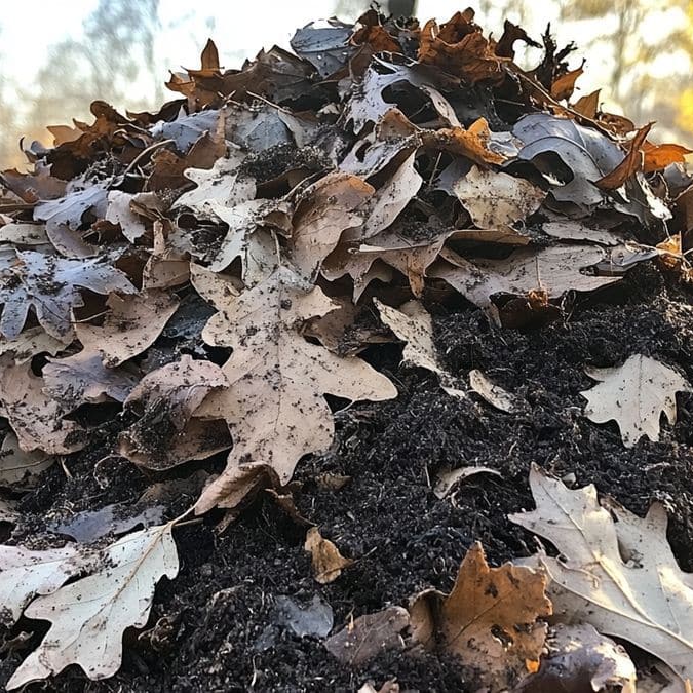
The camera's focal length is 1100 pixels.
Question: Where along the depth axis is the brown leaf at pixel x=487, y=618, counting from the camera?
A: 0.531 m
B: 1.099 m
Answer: A: 0.531 m

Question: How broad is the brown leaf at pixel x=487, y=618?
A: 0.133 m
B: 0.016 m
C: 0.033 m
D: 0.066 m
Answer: D: 0.066 m

